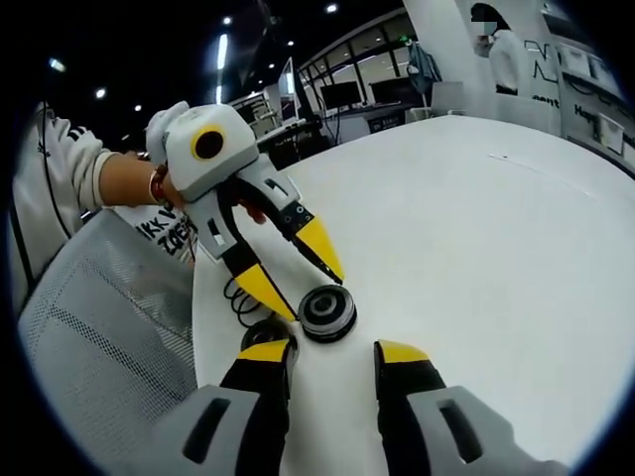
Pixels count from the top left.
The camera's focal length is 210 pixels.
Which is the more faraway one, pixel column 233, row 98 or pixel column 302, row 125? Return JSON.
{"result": "pixel column 233, row 98"}
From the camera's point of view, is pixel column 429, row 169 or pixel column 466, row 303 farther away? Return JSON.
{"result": "pixel column 429, row 169"}
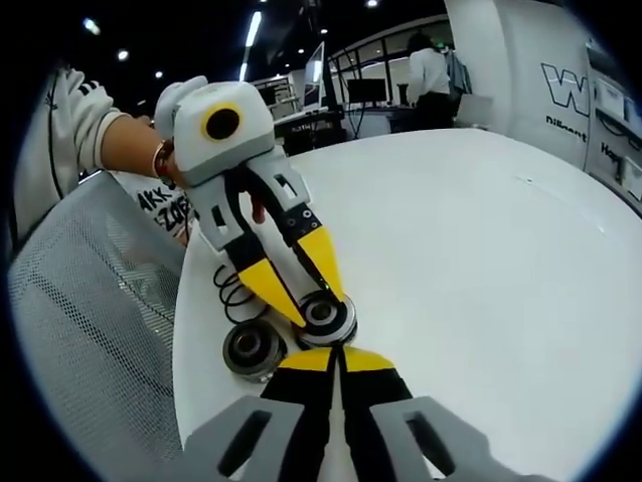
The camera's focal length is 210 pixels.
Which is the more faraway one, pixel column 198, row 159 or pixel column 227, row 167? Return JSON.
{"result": "pixel column 227, row 167"}
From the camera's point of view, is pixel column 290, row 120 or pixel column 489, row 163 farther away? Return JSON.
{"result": "pixel column 290, row 120"}
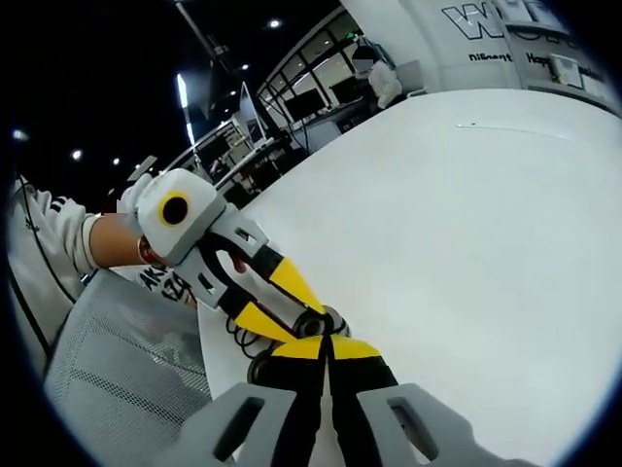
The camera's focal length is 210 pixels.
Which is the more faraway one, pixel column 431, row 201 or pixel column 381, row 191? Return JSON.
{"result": "pixel column 381, row 191"}
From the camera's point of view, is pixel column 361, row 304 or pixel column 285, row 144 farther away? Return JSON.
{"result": "pixel column 285, row 144"}
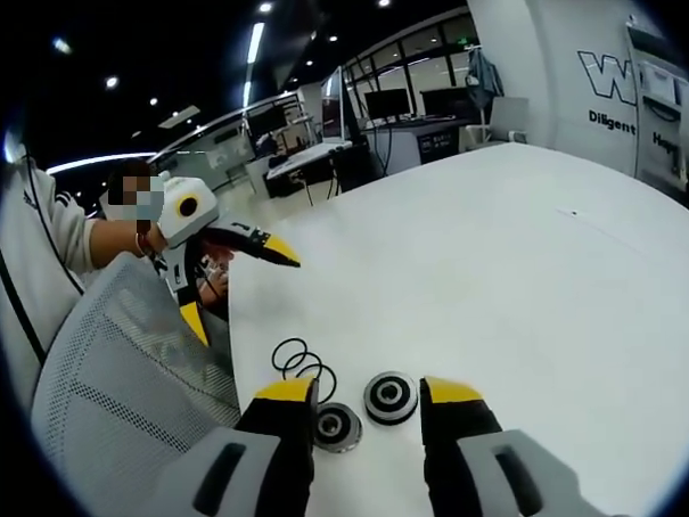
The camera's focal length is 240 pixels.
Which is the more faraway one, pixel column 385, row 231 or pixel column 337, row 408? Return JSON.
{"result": "pixel column 385, row 231"}
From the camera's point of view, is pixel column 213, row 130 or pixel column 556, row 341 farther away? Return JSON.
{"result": "pixel column 213, row 130"}
